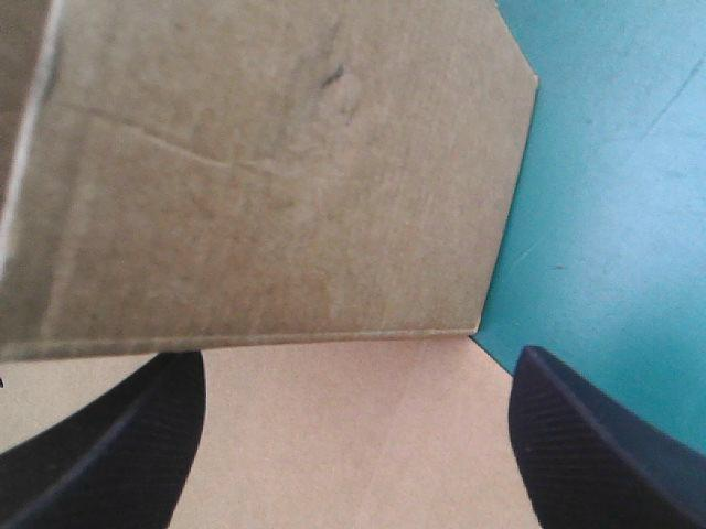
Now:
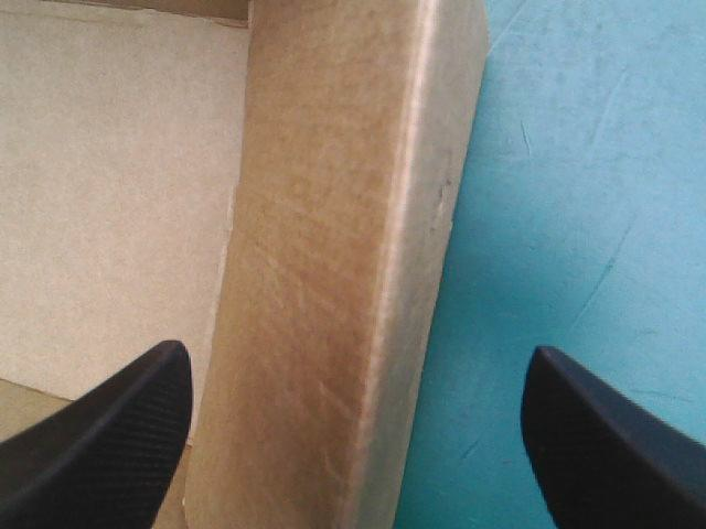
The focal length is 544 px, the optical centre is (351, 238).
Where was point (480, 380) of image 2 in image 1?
[538, 181]
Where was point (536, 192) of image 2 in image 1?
out of view
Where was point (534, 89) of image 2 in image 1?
out of view
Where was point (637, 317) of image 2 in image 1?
out of view
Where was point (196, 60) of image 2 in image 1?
out of view
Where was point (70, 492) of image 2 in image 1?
on the gripper
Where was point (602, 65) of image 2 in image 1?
out of view
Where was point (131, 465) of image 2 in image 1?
on the gripper
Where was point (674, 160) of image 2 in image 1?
out of view
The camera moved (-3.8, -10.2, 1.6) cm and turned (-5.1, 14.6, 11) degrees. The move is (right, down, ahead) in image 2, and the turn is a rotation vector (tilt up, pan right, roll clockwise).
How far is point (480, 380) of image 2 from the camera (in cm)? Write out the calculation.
Same point in image 1: (538, 181)
Lens distortion: small
With the camera's turn undone = (538, 181) rotated by (5.1, -14.6, -11) degrees = (377, 115)
Disparity in y = 115 - 380 = -265 px
Pixels from centre = 115 - 238 = -123 px
Depth = (focal length × move down - pixels from centre × move ahead) / disparity = (544 × (-10.2) - (-123) × 1.6) / (-265) = (-5548.8 - (-196.8)) / (-265) = -5352 / (-265) = 20.2 cm
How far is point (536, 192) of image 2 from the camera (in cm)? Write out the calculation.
Same point in image 1: out of view, so can't triangulate
Depth ≈ 19.2 cm
